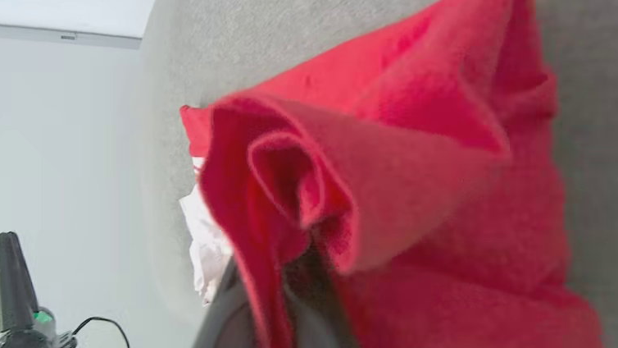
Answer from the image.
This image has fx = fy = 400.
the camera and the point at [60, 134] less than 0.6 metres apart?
No.

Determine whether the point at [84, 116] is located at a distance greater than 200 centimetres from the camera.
No.

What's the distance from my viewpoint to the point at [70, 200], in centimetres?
91.1

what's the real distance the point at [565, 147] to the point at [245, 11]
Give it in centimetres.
26.1

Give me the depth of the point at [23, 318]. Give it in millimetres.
299

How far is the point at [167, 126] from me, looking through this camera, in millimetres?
537

